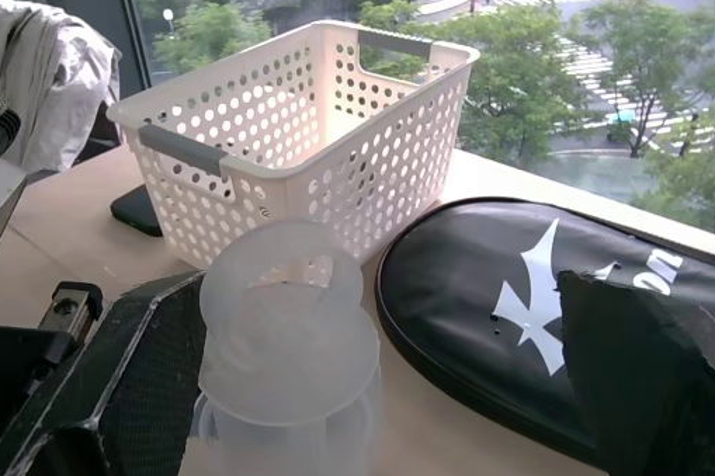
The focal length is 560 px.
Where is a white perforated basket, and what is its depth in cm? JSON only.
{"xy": [283, 131], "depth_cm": 49.0}
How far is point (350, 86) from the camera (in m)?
0.501
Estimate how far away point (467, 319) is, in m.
0.360
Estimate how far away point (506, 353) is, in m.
0.338
